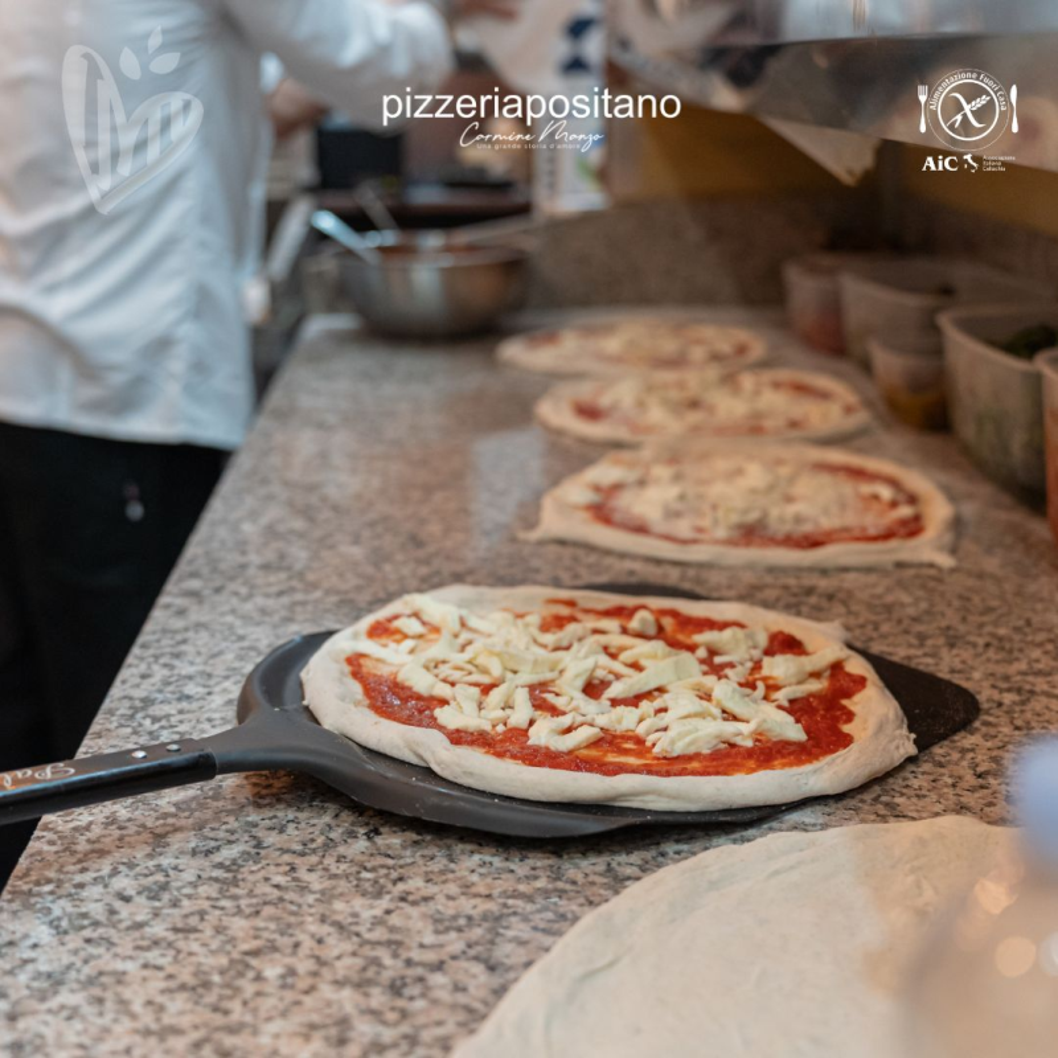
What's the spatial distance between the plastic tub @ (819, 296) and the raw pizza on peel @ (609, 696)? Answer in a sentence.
The distance of the plastic tub @ (819, 296) from the raw pizza on peel @ (609, 696) is about 0.97 m.
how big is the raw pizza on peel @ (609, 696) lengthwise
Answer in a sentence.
The span of the raw pizza on peel @ (609, 696) along its longest direction is 0.36 m.
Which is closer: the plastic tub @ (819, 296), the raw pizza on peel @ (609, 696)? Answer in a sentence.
Between the plastic tub @ (819, 296) and the raw pizza on peel @ (609, 696), the one that comes first in depth is the raw pizza on peel.
